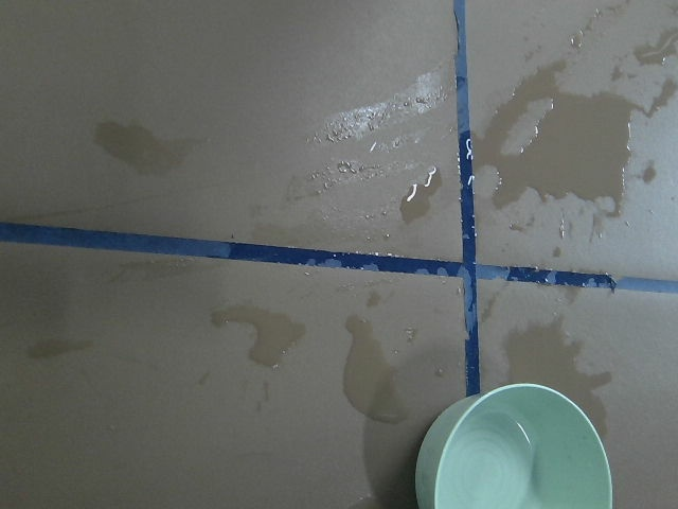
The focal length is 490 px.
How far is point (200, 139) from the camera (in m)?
0.289
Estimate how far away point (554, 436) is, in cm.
30.8
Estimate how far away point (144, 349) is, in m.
0.262
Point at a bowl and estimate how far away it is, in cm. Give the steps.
Location: (516, 445)
Edges: (422, 446), (602, 446)
Size in pixels = 602 − 422 = 180 px
Actual size ≈ 10.9 cm
Depth = focal length × actual size ÷ size in pixels = 490 × 10.9 ÷ 180 = 29.7 cm
